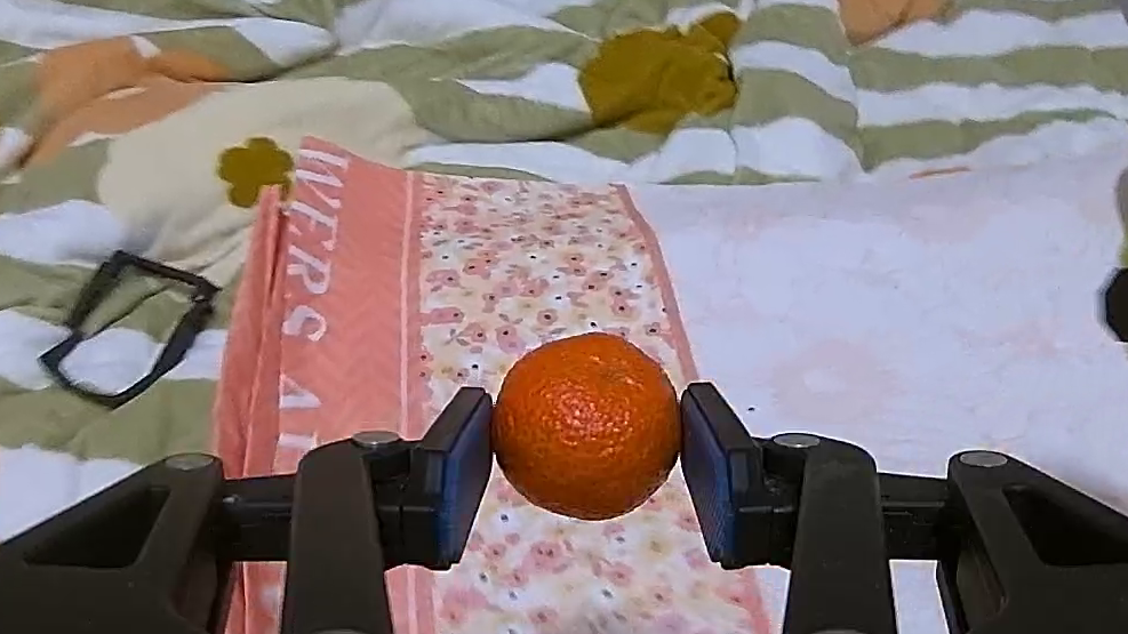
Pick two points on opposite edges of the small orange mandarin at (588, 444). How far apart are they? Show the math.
Actual size ≈ 3.3 cm
Endpoints: (588, 332), (588, 521)
Apparent size = 521 − 332 = 189 px
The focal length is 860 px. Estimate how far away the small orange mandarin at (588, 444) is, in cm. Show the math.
Distance from the camera = focal length × actual size ÷ apparent size = 860 × 3.3 ÷ 189 = 15.0 cm
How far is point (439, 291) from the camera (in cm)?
36.7
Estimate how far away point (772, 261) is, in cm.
38.7
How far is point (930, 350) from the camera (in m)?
0.35
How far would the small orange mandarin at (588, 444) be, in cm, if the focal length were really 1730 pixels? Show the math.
Distance from the camera = focal length × actual size ÷ apparent size = 1730 × 3.3 ÷ 189 = 30.2 cm
